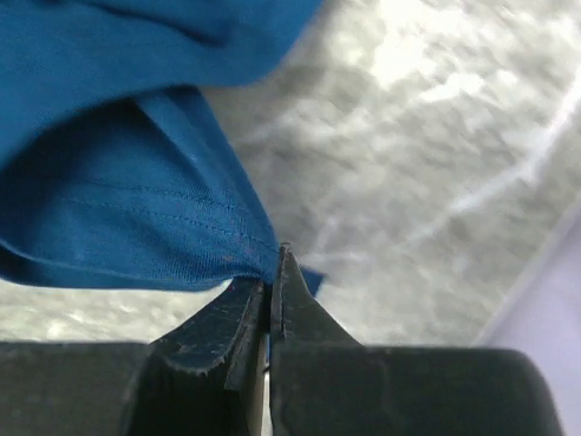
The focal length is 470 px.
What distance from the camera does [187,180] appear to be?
16.8 centimetres

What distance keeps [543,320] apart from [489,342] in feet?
0.101

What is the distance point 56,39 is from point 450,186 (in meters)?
0.181

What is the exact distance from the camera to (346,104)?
206 millimetres

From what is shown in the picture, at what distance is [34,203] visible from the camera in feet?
0.595

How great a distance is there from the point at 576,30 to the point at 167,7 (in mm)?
172

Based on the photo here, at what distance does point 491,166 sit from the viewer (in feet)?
0.717

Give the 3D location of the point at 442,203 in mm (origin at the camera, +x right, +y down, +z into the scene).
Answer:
(74, -7, 226)

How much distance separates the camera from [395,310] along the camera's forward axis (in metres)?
0.253

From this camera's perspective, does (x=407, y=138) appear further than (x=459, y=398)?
Yes

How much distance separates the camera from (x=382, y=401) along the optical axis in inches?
1.25

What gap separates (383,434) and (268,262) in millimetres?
103

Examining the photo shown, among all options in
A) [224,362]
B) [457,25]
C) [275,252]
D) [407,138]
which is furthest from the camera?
[407,138]

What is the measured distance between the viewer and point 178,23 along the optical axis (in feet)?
0.616

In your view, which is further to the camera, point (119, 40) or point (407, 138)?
point (407, 138)

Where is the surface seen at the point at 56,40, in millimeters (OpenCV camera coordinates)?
(-89, -67, 173)

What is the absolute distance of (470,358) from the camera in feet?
0.110

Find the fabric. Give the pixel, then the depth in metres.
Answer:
[126,207], 0.174 metres
